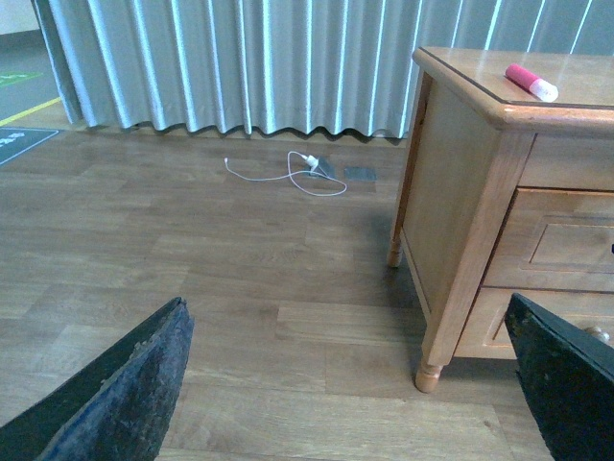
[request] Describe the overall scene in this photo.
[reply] A room with a grey-brown wood-look floor has a wooden cabinet with drawers on the right, with a pink and white cylinder lying on top. A white cable lies on the floor in the middle, and pale blue-grey pleated curtains hang across the back. Two dark gripper fingers show at the lower left and right edges.
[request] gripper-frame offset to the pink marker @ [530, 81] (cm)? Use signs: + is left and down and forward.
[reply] [-23.7, -0.5, +36.9]
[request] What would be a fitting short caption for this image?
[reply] Wooden cabinet in a curtained room
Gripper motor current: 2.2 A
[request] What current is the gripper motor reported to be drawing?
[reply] The gripper motor is drawing 2.2 A.
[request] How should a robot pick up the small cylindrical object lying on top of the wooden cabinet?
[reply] Grip it gently around the middle of its barrel, taking care not to let it roll off the edge.
